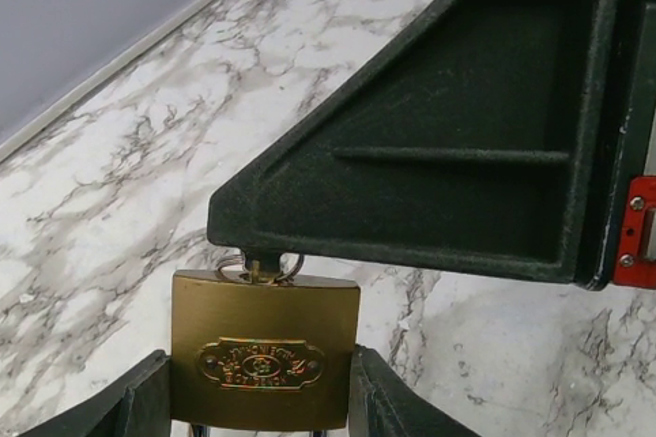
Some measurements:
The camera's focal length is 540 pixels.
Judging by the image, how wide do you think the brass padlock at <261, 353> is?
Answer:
4.6 cm
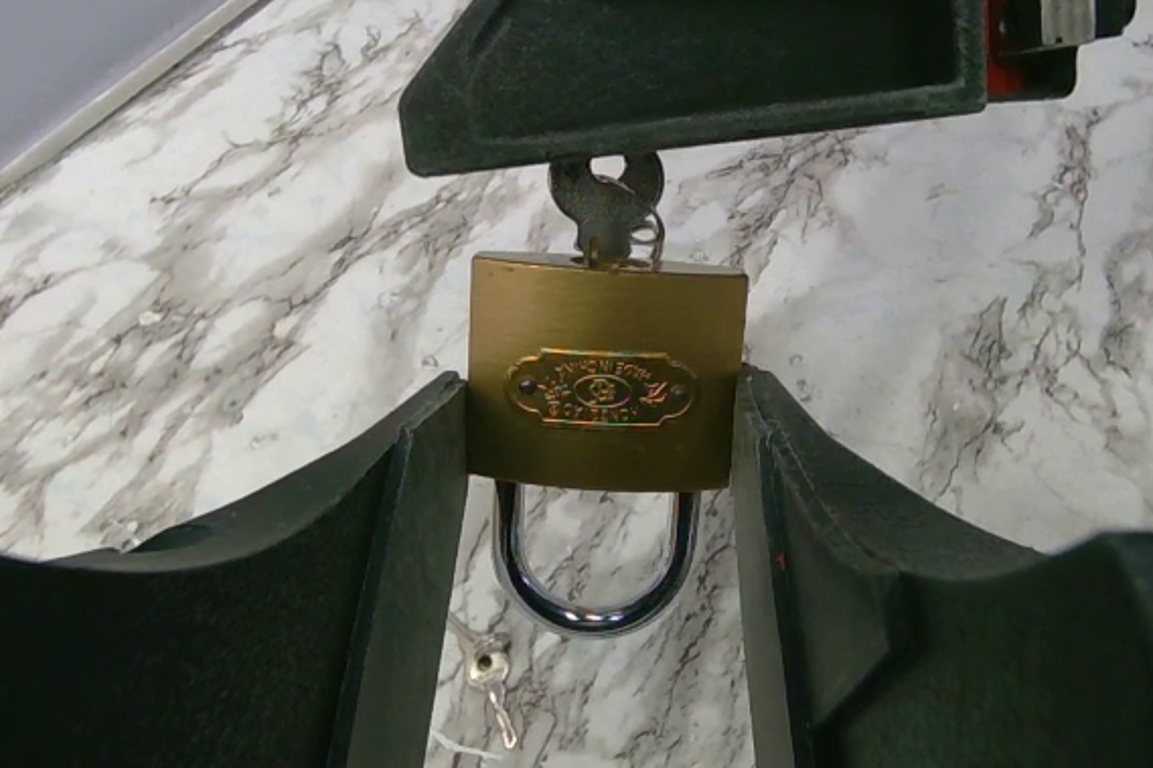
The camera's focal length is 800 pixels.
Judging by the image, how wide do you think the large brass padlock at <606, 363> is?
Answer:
4.6 cm
